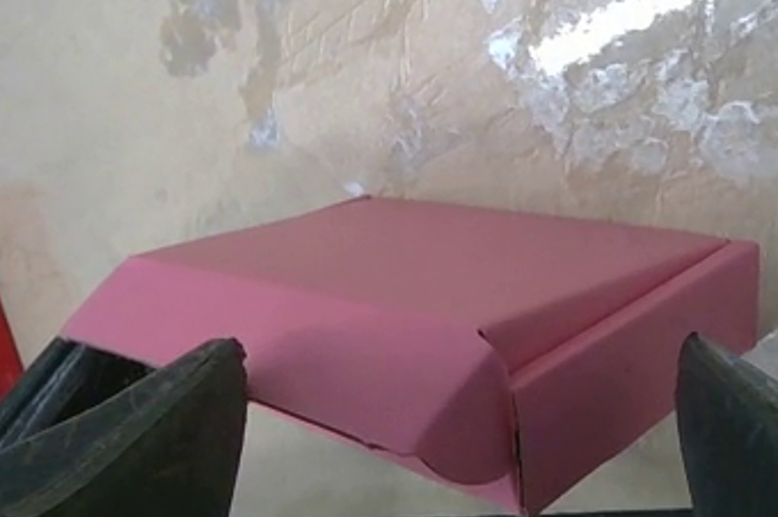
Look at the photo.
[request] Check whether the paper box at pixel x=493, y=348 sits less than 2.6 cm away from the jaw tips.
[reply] Yes
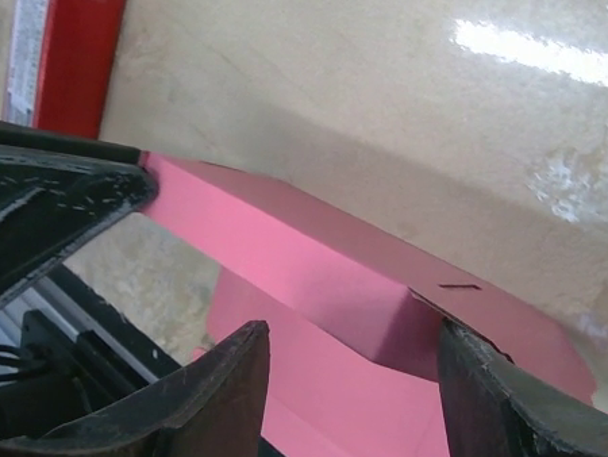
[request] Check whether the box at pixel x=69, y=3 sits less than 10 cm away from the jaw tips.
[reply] No
